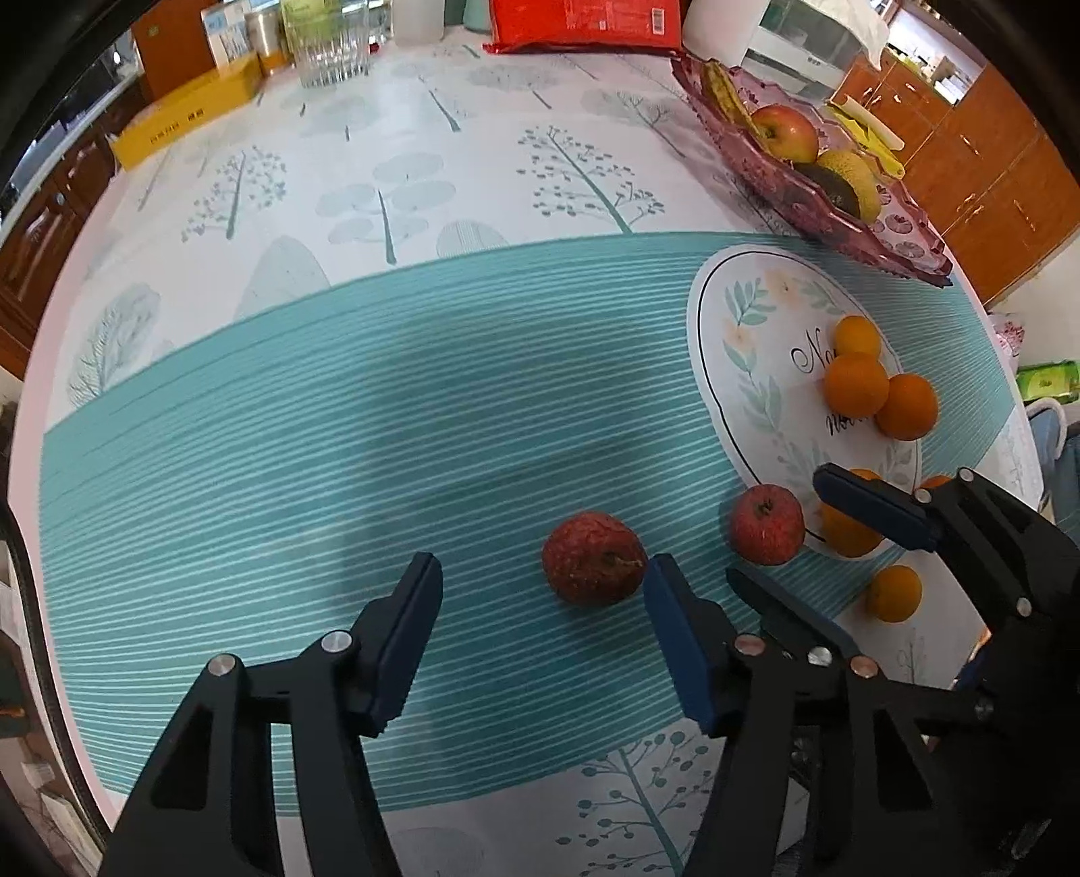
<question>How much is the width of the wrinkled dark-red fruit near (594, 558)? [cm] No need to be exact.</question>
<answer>3 cm</answer>
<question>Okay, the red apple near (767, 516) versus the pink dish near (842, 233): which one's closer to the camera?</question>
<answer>The red apple</answer>
